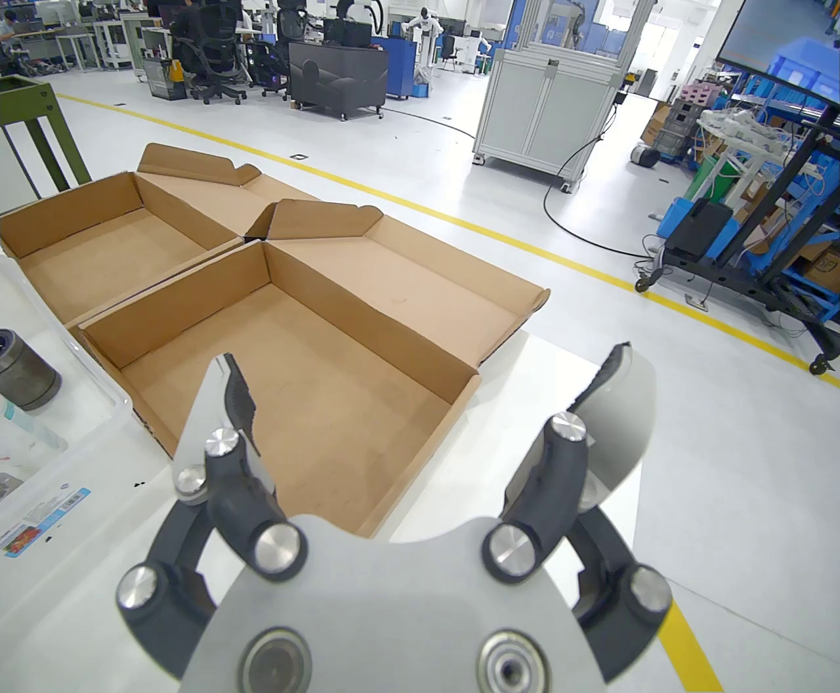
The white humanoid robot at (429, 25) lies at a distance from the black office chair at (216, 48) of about three hundred thirty-nine centimetres.
